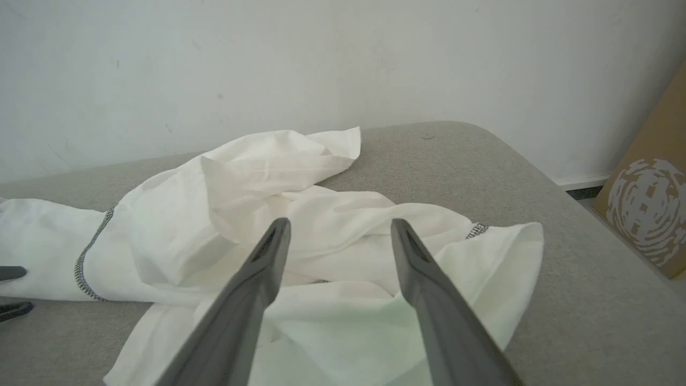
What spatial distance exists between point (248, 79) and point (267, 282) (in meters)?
0.473

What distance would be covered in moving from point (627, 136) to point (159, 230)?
951mm

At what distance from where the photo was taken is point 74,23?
39.2 cm

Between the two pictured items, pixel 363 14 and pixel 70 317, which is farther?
pixel 363 14

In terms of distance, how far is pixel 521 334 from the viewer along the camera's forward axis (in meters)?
0.162

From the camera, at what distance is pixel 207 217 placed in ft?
0.435

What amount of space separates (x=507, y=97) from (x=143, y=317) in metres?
0.656

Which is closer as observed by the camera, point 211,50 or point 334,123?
point 211,50

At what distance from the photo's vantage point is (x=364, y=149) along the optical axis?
1.169ft

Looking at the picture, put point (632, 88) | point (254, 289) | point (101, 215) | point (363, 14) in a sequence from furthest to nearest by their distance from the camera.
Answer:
point (632, 88) → point (363, 14) → point (101, 215) → point (254, 289)

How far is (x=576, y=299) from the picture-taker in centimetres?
17.8

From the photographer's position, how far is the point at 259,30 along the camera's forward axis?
0.422 meters

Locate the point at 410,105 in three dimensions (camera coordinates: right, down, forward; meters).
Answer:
(0.139, -0.173, 0.524)

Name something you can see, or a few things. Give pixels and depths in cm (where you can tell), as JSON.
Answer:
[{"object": "brown cardboard box", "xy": [648, 214]}, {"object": "pale wall", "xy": [322, 53], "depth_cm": 45.1}]

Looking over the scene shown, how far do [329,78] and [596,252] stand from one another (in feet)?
1.438

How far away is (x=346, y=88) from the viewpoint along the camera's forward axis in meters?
0.493

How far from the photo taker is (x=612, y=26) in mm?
451

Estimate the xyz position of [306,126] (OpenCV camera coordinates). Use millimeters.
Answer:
(-68, -134, 536)
